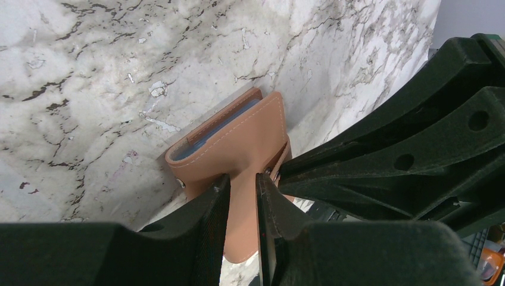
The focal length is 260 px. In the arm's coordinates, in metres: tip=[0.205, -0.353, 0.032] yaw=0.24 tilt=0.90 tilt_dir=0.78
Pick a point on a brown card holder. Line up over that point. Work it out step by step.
Brown card holder: at (246, 150)
Going straight down, the gripper lands at: (235, 174)
Offset right in the picture ≈ 0.009 m
Offset up in the picture ≈ 0.013 m
Picture right, in the arm's axes = (cos(yaw), sin(yaw)) = (cos(0.24), sin(0.24)) = (0.971, 0.238)
Picture up, in the arm's axes = (-sin(yaw), cos(yaw)) = (-0.238, 0.971)
Move = offset right * picture right + offset up * picture up = 0.009 * (0.971, 0.238) + 0.013 * (-0.238, 0.971) = (0.006, 0.015) m
New position = tip + move = (0.205, -0.353) + (0.006, 0.015) = (0.211, -0.338) m
Distance to move = sqrt(0.006^2 + 0.015^2) = 0.016 m
Lined up to begin with (within 0.02 m)? 0.016 < 0.02, so yes
